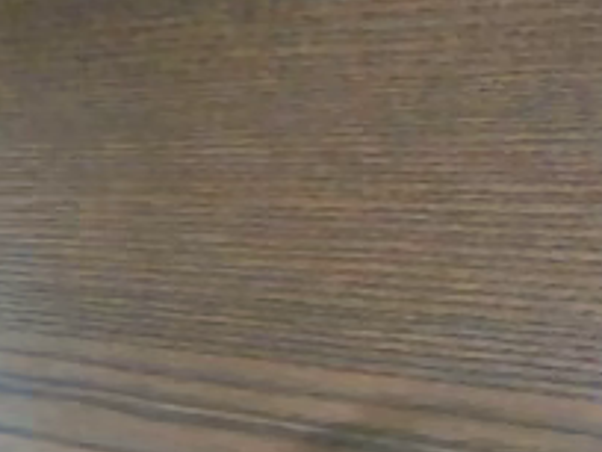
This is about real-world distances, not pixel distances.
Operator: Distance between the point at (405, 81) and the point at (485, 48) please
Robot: approximately 1.6 centimeters
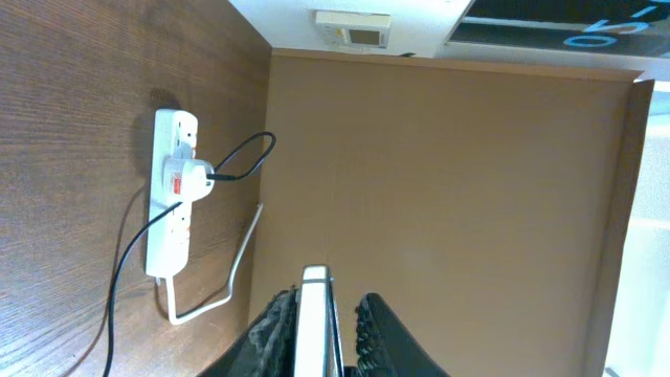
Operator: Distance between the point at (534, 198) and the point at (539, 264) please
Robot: approximately 14.3 centimeters
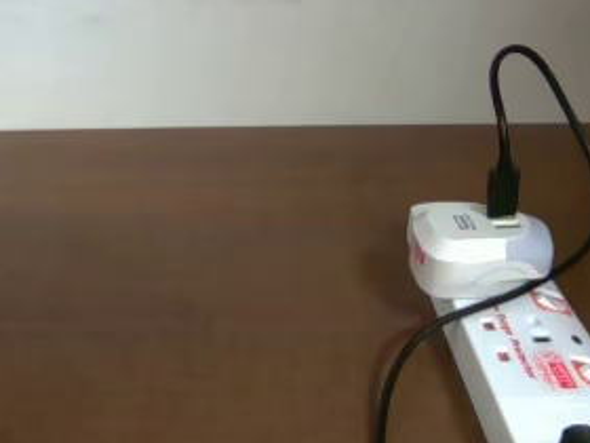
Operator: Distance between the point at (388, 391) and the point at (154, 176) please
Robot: approximately 27.5 centimeters
